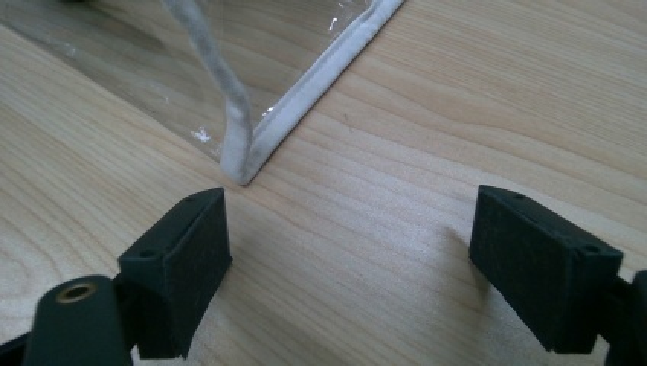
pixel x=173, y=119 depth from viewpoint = 129 millimetres
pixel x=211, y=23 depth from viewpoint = 155 millimetres
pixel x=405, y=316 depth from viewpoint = 95 millimetres
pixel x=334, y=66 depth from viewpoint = 139 millimetres
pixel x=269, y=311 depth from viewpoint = 95 millimetres
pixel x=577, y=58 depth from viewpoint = 147 millimetres
